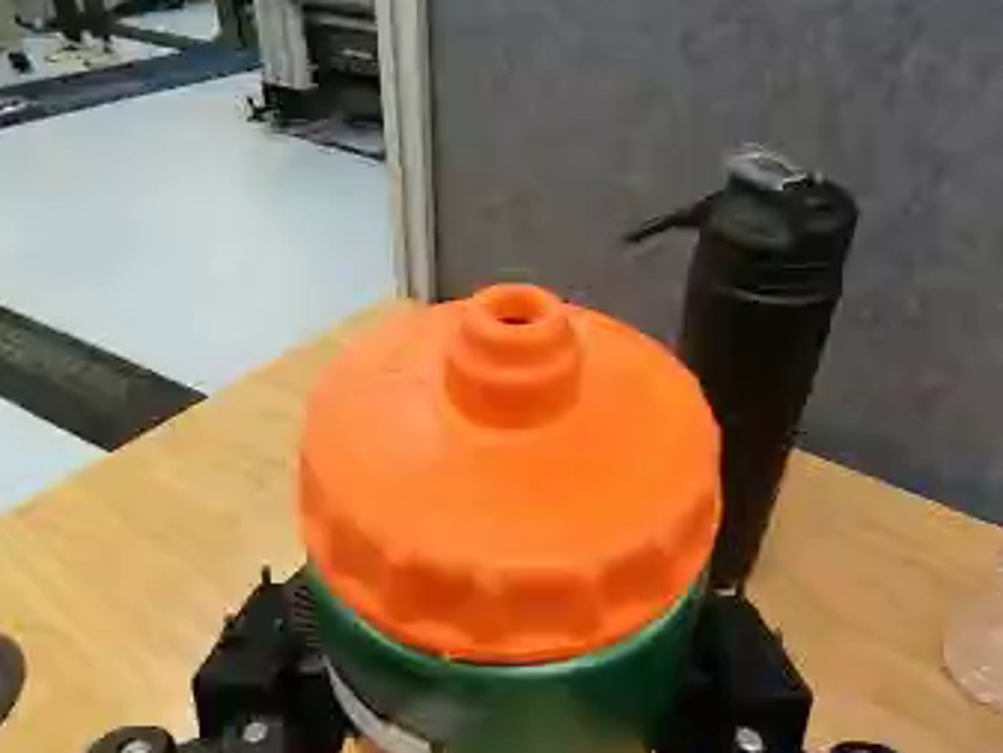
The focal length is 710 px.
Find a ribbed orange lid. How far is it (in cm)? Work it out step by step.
Location: (510, 450)
Opposite edges: (302, 473), (715, 473)
Apparent size = 715 − 302 = 413 px
Physical size ≈ 5.9 cm
Depth = focal length × physical size ÷ apparent size = 710 × 5.9 ÷ 413 = 10.1 cm
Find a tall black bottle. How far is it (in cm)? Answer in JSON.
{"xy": [775, 227], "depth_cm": 31.3}
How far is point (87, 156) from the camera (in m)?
3.182
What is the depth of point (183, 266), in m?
2.330
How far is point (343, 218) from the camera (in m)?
2.624
